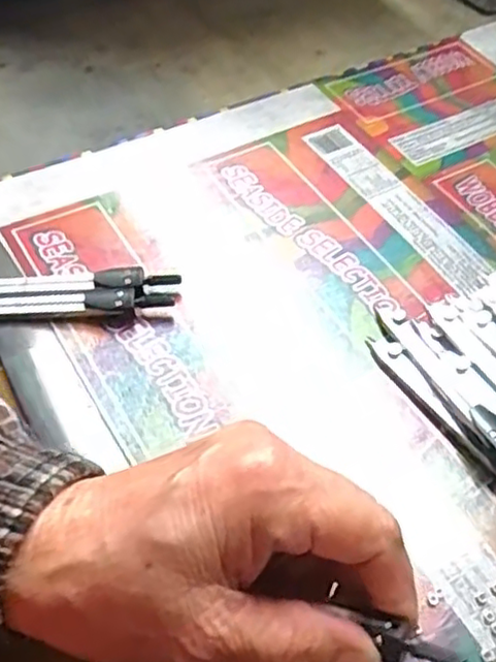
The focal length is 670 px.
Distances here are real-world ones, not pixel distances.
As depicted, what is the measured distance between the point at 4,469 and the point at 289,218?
0.226 metres

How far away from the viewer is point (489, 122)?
1.441 ft

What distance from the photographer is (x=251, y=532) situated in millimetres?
181

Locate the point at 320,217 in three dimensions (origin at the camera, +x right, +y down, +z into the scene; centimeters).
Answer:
(4.2, -6.5, 38.0)

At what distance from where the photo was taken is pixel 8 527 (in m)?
0.185

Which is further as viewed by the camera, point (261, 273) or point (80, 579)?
point (261, 273)

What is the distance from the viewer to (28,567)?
0.181 metres

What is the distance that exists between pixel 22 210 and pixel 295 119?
0.179 m

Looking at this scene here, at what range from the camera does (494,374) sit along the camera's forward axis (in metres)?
0.300

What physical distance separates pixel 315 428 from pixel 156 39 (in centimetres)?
32.4

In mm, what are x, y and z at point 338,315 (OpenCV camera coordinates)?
(46, -8, 337)

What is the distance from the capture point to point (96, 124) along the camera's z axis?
1.383 feet

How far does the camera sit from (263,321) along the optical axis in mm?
333

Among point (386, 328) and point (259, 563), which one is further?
point (386, 328)

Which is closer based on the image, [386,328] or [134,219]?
[386,328]

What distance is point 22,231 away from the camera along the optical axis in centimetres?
35.9

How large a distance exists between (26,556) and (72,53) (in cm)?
37.2

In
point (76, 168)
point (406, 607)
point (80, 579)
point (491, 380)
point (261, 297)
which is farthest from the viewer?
point (76, 168)

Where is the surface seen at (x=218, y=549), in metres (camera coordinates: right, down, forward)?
(-0.008, 0.058, 0.180)

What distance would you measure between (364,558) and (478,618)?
3.57 inches

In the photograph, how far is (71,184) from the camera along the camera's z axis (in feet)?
1.257

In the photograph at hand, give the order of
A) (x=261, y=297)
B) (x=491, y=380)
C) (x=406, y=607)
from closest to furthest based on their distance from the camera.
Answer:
1. (x=406, y=607)
2. (x=491, y=380)
3. (x=261, y=297)

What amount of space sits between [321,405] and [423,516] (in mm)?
67
